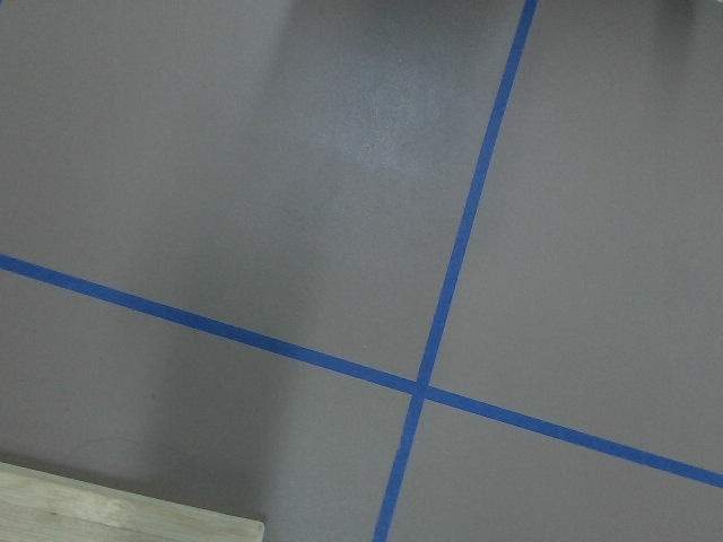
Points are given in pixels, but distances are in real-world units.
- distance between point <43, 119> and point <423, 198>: 29.8 centimetres
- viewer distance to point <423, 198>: 41.8 centimetres
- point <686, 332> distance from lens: 42.5 centimetres
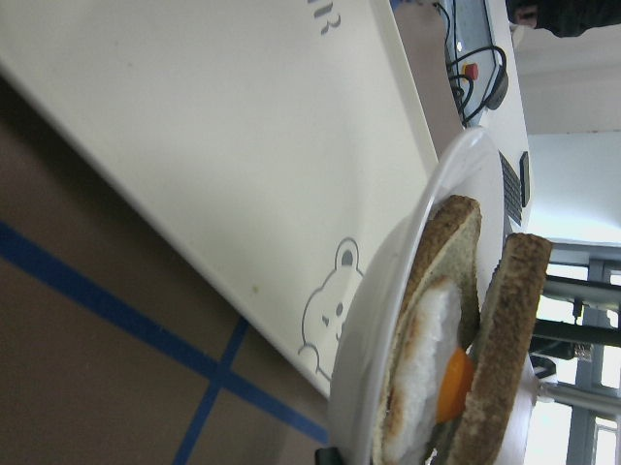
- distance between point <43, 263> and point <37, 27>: 8.8 centimetres
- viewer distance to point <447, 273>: 17.2 centimetres
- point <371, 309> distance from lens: 16.2 centimetres
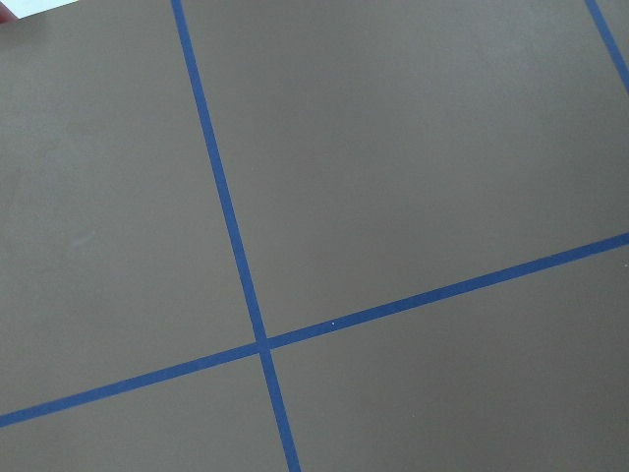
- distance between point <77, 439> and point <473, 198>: 41.9 centimetres
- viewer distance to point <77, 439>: 40.5 centimetres
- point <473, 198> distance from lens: 42.4 centimetres
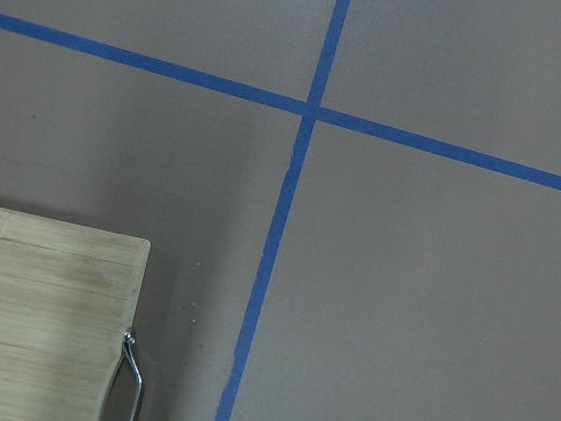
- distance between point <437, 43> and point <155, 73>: 20.8 centimetres
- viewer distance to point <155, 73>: 38.4 centimetres
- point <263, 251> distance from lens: 38.1 centimetres
